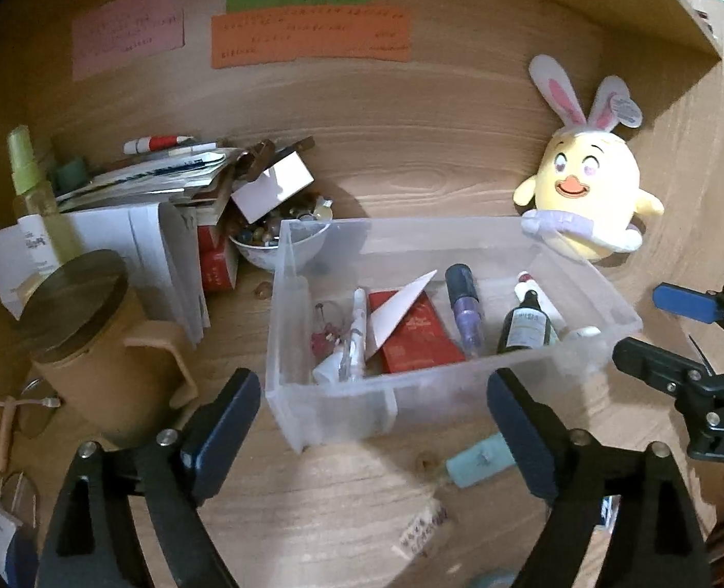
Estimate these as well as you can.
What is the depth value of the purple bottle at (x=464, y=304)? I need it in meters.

~0.257 m.

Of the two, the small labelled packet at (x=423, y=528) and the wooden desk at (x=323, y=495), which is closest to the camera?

The small labelled packet.

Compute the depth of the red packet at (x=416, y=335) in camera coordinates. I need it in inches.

~9.7 in.

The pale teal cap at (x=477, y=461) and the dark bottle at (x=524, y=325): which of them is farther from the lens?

The dark bottle.

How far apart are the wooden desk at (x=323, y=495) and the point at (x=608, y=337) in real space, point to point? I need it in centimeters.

~21.2 cm.

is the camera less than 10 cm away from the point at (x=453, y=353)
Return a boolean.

False

